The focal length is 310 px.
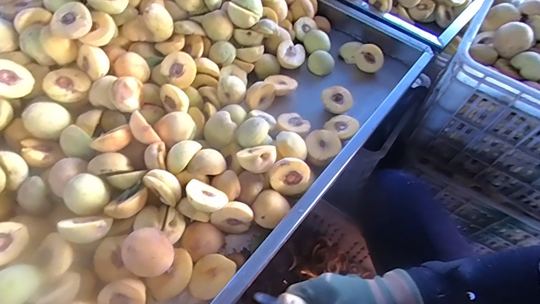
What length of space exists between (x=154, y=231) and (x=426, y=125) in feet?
1.930

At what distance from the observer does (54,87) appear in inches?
20.59

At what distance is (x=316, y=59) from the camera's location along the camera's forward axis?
27.47 inches

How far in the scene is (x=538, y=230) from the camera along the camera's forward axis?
0.638 metres

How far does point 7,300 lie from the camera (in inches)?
14.71

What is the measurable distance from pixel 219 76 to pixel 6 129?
0.353 m

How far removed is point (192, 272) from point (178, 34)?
1.457 ft

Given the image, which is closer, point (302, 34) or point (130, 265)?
point (130, 265)

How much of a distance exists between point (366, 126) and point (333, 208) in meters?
0.198

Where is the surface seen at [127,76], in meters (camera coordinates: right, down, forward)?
(-0.250, -0.134, 0.559)

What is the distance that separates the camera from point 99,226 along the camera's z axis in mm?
422

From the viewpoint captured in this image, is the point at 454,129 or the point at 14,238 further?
the point at 454,129

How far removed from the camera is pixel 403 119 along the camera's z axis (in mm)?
759

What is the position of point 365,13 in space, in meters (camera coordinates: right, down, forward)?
(0.237, -0.343, 0.745)

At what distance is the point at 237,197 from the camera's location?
0.478 meters

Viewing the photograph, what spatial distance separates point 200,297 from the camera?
418mm

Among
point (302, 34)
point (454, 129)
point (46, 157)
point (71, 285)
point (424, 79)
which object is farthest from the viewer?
point (424, 79)

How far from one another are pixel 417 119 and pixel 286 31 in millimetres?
397

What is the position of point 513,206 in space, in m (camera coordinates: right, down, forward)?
(0.544, 0.122, 0.649)

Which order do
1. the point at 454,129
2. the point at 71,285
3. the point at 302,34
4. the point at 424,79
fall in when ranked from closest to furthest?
the point at 71,285 → the point at 454,129 → the point at 302,34 → the point at 424,79

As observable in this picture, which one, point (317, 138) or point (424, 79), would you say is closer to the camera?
point (317, 138)

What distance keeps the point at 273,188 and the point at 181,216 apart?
14.4 centimetres

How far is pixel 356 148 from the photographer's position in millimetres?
523
